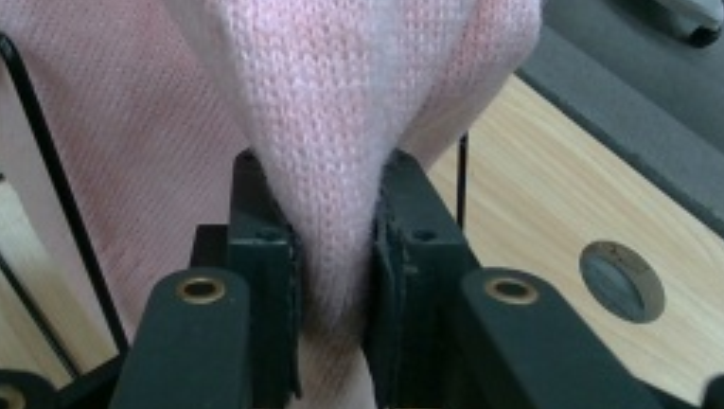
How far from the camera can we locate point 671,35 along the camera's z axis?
1677 mm

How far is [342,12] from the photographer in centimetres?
8.3

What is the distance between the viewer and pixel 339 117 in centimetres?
8.5

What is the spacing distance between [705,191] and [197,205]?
143.1 cm

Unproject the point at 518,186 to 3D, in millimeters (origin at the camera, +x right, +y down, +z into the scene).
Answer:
(90, -12, 383)

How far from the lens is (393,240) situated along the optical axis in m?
0.085

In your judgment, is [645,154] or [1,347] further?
[645,154]

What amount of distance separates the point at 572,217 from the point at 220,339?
0.348 m

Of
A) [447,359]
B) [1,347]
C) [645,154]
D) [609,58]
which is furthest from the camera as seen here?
[609,58]

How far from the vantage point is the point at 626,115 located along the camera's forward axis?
1.437 meters

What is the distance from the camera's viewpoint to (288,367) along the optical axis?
3.22 inches

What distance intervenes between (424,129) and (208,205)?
5.1cm

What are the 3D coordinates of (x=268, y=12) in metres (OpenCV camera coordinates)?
(-0.013, -0.026, 0.081)

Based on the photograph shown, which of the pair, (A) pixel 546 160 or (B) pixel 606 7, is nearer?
(A) pixel 546 160

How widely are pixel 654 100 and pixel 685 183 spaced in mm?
234

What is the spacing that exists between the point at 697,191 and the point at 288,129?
56.99 inches

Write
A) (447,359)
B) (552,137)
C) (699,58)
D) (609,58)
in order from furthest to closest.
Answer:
(699,58)
(609,58)
(552,137)
(447,359)

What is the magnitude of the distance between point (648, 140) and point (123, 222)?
142.8 centimetres

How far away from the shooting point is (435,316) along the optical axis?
0.083m

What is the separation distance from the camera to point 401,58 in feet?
0.300

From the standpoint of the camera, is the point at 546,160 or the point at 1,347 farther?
the point at 546,160

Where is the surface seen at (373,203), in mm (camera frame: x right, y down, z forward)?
(1, 0, 92)

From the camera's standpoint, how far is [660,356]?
0.348 metres
